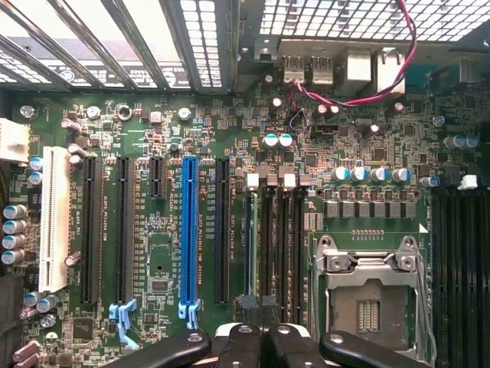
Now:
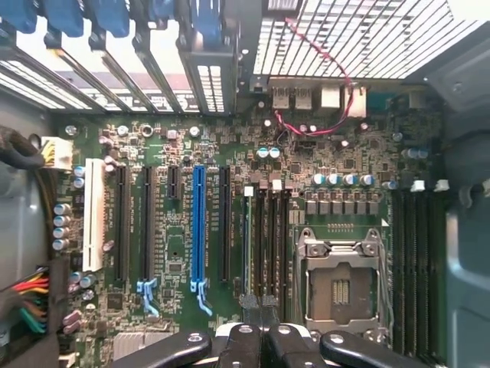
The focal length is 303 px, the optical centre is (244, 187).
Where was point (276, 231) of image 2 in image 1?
[287, 239]
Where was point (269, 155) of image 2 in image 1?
[278, 143]
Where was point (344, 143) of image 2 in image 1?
[373, 128]
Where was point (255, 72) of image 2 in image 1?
[262, 31]
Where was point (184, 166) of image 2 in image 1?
[172, 158]
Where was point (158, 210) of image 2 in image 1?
[139, 213]
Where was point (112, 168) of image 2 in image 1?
[78, 159]
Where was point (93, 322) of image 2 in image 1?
[54, 355]
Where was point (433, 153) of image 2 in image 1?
[483, 142]
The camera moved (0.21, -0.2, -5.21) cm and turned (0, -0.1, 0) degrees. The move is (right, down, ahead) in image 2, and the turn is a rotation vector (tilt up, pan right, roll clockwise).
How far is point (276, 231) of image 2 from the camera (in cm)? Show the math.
In image 1: (287, 239)
Lens distortion: small
With the camera's turn undone = (287, 239) rotated by (0, 0.1, 0) degrees = (288, 239)
Disparity in x = 288 - 276 = 12 px
Pixels from centre = 288 - 244 = 44 px
Depth = (focal length · move right - pixels from centre · move ahead) / disparity = (303 · 0.21 - 44 · (-5.21)) / 12 = (63.63 - (-229.24)) / 12 = 292.87 / 12 = 24.4 cm
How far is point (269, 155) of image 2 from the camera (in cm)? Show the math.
In image 1: (278, 143)
Lens distortion: small
With the camera's turn undone = (278, 143) rotated by (0, 0.1, 0) degrees = (279, 143)
Disparity in y = 143 - 155 = -12 px
Pixels from centre = 143 - 187 = -44 px
Depth = (focal length · move down - pixels from centre · move ahead) / disparity = (303 · (-0.2) - (-44) · (-5.21)) / (-12) = (-60.6 - 229.24) / (-12) = -289.84 / (-12) = 24.2 cm
